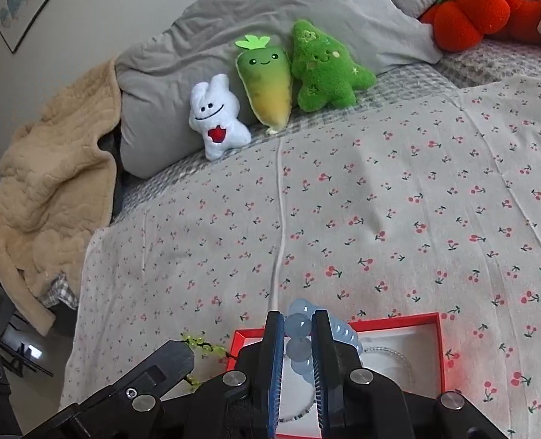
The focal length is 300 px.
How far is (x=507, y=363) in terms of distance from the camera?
0.156 m

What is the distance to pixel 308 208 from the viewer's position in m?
0.395

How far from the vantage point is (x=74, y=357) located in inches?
20.64

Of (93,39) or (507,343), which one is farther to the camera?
(93,39)

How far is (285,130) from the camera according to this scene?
0.605m

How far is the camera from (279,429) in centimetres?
18.8

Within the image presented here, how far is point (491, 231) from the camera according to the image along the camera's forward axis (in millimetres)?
243

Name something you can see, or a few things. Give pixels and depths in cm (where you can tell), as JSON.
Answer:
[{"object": "pale blue bead bracelet", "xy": [301, 327]}, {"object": "beige blanket", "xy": [48, 190], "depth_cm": 76.8}, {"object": "orange pumpkin cushion", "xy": [471, 17]}]

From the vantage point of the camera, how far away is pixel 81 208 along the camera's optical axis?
0.804 m

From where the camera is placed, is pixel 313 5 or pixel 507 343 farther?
pixel 313 5

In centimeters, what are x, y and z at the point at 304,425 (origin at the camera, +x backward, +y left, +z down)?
(-18.4, -2.2, 15.6)

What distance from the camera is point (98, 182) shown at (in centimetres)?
81.0

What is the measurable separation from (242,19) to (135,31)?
571 millimetres

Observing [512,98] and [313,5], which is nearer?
[512,98]

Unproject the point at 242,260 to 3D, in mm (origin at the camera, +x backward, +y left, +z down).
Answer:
(-400, 38, 55)

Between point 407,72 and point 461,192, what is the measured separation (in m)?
0.422

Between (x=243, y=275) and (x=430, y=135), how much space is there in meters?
0.312

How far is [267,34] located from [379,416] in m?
0.724
